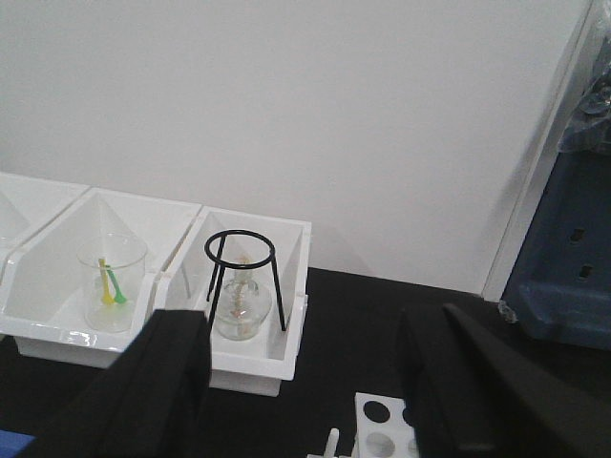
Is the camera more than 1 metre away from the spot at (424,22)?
no

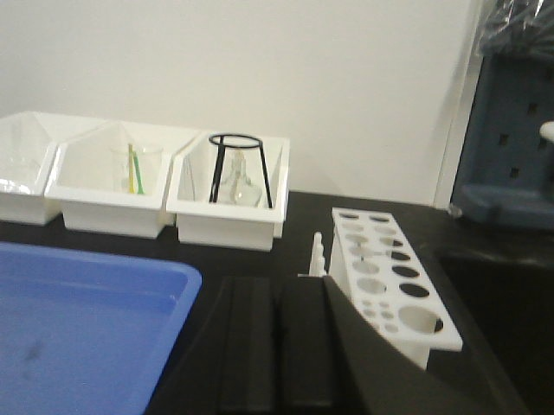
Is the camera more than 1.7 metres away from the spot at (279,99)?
no

